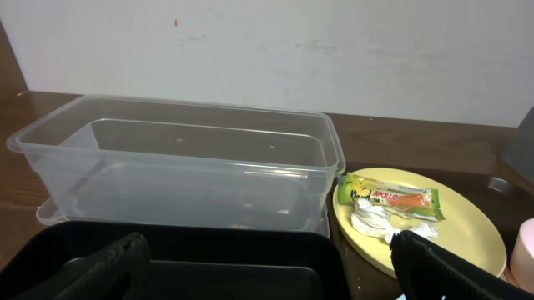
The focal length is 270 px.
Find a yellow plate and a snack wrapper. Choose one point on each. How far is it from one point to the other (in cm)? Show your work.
Yellow plate: pixel (470, 237), depth: about 31.4 cm
Snack wrapper: pixel (412, 202), depth: about 34.6 cm
Gap in the image plane: about 6.2 cm
Depth gap = 34.6 - 31.4 = 3.2 cm
Straight-line distance = sqrt(gap in the image plane^2 + depth gap^2) = sqrt(6.2^2 + 3.2^2) = 7.0 cm
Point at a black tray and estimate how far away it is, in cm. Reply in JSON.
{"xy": [214, 263], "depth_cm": 26.7}
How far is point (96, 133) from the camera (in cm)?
36.0
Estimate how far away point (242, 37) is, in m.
0.528
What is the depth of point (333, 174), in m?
0.245
